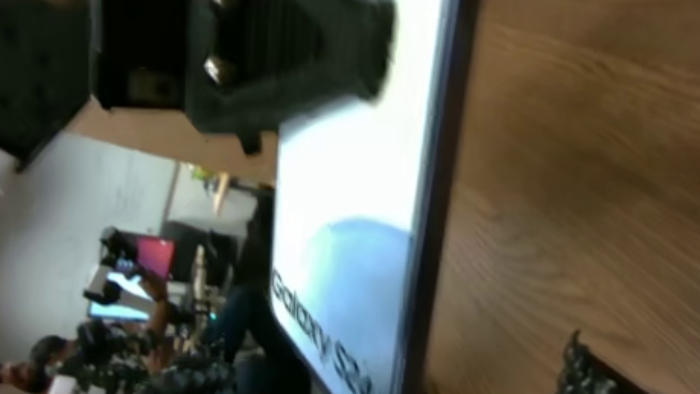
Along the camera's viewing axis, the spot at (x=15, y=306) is 376 centimetres out.
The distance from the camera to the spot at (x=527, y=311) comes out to 40 centimetres.
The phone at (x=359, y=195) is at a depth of 11 centimetres.
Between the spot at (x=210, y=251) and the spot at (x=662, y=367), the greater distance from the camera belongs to the spot at (x=210, y=251).
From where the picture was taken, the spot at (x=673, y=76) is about 31 centimetres away.
